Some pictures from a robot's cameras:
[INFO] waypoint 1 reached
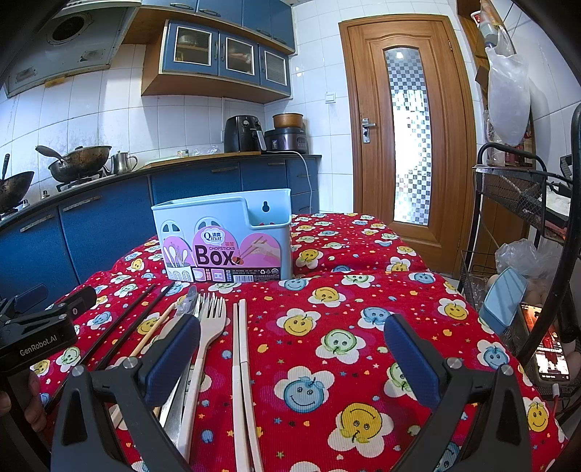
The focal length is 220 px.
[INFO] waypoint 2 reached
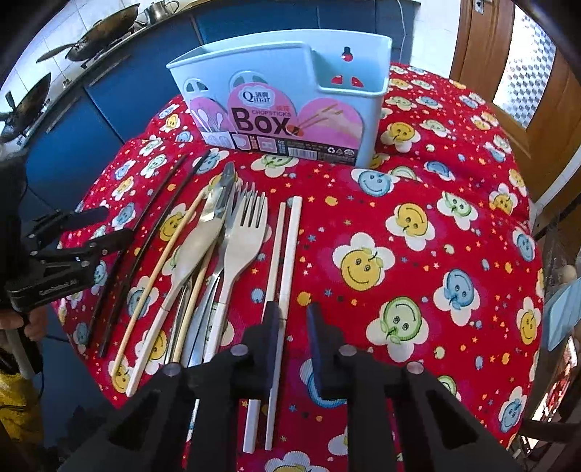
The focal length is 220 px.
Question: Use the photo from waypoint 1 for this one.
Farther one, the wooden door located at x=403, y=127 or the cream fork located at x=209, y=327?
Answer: the wooden door

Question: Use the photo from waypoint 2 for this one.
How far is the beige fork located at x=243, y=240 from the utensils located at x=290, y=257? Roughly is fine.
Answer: ~4cm

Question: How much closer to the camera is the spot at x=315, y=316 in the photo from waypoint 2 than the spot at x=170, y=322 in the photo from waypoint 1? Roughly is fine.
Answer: 8cm

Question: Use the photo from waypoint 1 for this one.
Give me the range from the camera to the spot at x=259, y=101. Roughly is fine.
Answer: ~153cm

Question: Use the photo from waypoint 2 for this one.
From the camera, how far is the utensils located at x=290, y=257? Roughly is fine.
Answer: ~14cm

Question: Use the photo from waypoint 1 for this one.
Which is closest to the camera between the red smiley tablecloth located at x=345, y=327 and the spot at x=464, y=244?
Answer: the red smiley tablecloth located at x=345, y=327

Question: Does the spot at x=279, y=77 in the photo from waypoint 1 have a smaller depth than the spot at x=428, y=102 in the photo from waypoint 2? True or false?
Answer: false

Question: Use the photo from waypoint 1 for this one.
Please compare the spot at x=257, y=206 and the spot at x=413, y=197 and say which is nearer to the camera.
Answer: the spot at x=257, y=206

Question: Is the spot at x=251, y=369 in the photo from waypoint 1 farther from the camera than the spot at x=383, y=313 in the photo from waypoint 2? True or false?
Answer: true

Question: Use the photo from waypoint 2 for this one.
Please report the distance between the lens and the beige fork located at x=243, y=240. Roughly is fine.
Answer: ~15cm

